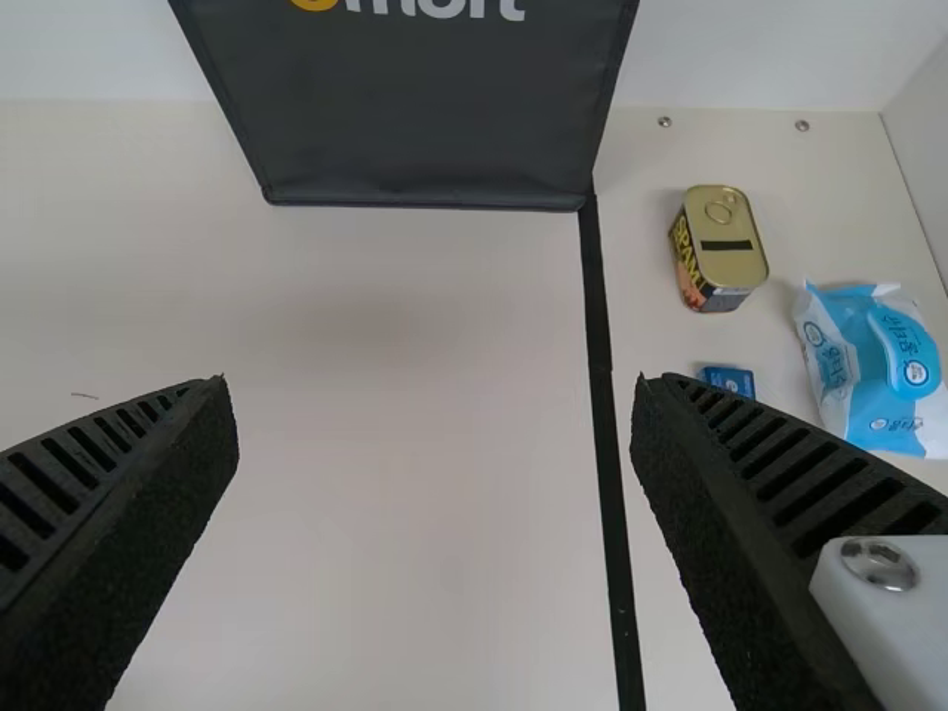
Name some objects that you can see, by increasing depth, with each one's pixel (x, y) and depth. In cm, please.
- blue wet wipes pack: [874, 368], 40.9 cm
- black fabric bin: [474, 104], 43.9 cm
- small blue box: [738, 381], 45.5 cm
- spam can: [720, 258], 46.3 cm

